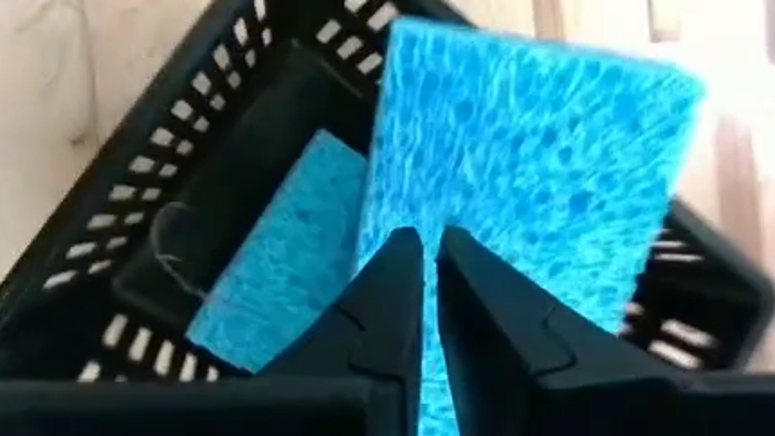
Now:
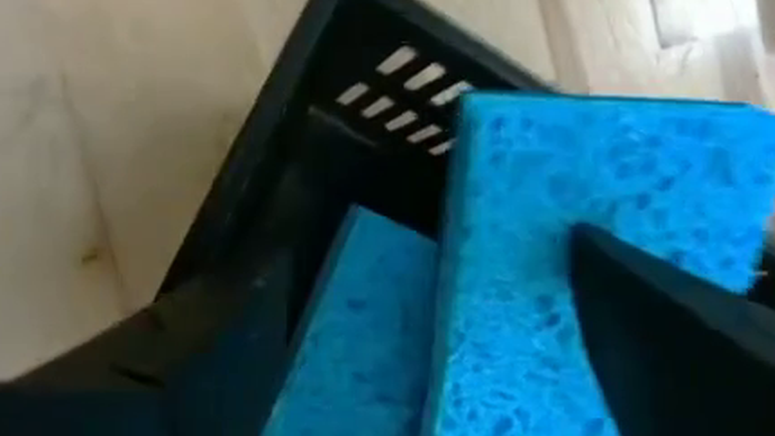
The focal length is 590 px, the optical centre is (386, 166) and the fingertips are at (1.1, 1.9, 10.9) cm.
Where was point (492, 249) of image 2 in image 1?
[400, 163]
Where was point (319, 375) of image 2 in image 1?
[259, 271]
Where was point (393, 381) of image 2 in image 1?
[326, 290]
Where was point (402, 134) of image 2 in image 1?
[373, 77]
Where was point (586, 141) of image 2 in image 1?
[495, 69]
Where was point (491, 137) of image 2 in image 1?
[405, 55]
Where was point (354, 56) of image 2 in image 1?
out of view
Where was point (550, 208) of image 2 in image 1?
[457, 131]
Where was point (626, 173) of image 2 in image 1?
[533, 106]
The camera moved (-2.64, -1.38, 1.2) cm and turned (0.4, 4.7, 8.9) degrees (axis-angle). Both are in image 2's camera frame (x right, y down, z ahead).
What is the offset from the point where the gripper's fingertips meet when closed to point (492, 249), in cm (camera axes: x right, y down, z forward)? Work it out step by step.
Same point in image 1: (400, 163)
Lens distortion: small
Corrected for the turn = (400, 163) rotated by (-0.4, -4.7, -8.9) degrees = (351, 169)
Parallax in x = 351 - 492 = -141 px
Pixels from centre = 351 - 386 = -35 px
Depth = (focal length · move right - pixels from centre · move ahead) / parallax = (590 · (-2.64) - (-35) · 1.2) / (-141) = (-1557.6 - (-42)) / (-141) = -1515.6 / (-141) = 10.7 cm
Right of the camera = (x - centre x) · depth / focal length = (492 - 386) · 10.7 / 590 = 1.9 cm
Down from the camera = (y - centre y) · depth / focal length = (249 - 166) · 10.7 / 590 = 1.5 cm
Offset = (right, down, depth) - fingertips = (1.9, 1.5, 10.7) - (1.1, 1.9, 10.9) = (0.8, -0.4, -0.2) cm
If I closed now, would that point be between the fingertips? yes
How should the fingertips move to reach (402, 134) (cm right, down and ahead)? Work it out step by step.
Same point in image 1: (373, 77)
Lens distortion: small
Corrected for the turn = (373, 77) rotated by (-0.4, -4.7, -8.9) degrees = (311, 88)
Parallax in x = 311 - 402 = -91 px
Pixels from centre = 311 - 386 = -75 px
Depth = (focal length · move right - pixels from centre · move ahead) / parallax = (590 · (-2.64) - (-75) · 1.2) / (-91) = (-1557.6 - (-90)) / (-91) = -1467.6 / (-91) = 16.1 cm
Right of the camera = (x - centre x) · depth / focal length = (402 - 386) · 16.1 / 590 = 0.4 cm
Down from the camera = (y - centre y) · depth / focal length = (134 - 166) · 16.1 / 590 = -0.9 cm
Offset = (right, down, depth) - fingertips = (0.4, -0.9, 16.1) - (1.1, 1.9, 10.9) = (-0.7, -2.8, 5.2) cm
If I closed now, would that point be between the fingertips? no
